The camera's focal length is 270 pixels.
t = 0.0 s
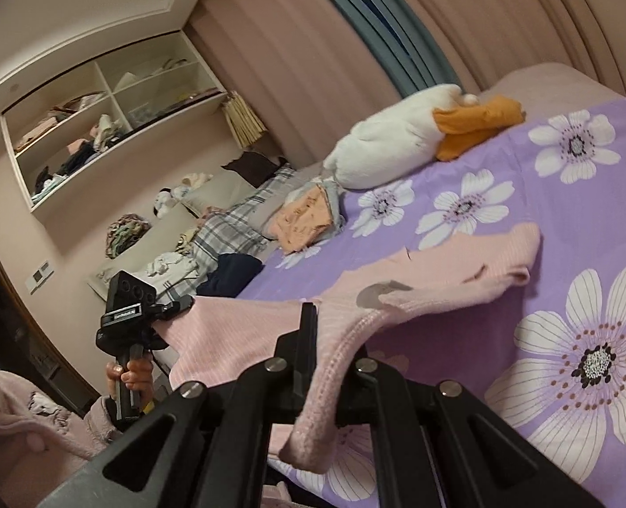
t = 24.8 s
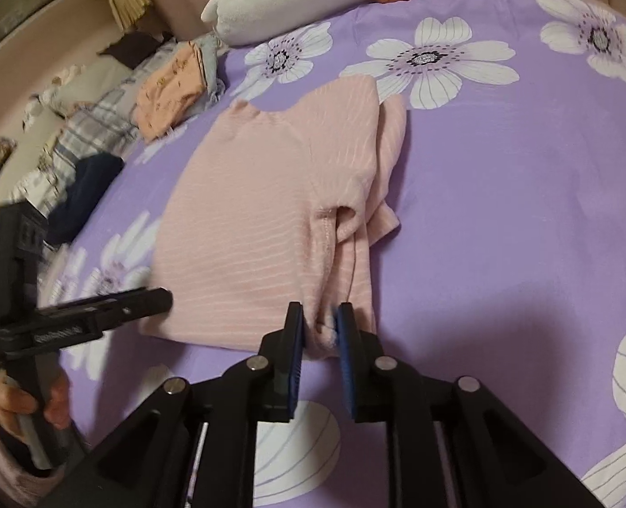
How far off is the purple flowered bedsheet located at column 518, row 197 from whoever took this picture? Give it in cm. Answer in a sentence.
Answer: From the lens, the purple flowered bedsheet located at column 518, row 197 is about 12.8 centimeters away.
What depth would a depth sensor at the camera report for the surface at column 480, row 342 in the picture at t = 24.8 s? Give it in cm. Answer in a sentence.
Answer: The distance between the camera and the surface at column 480, row 342 in the picture at t = 24.8 s comes out to 10.4 centimeters.
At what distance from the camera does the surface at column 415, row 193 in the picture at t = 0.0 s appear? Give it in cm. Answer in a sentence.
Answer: The camera depth at the surface at column 415, row 193 in the picture at t = 0.0 s is 71.1 centimeters.
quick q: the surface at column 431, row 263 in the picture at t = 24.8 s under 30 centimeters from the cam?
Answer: yep
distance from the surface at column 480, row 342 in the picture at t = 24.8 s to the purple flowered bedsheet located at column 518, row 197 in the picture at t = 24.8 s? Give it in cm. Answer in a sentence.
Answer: The purple flowered bedsheet located at column 518, row 197 in the picture at t = 24.8 s lies at a distance from the surface at column 480, row 342 in the picture at t = 24.8 s of about 9.2 centimeters.
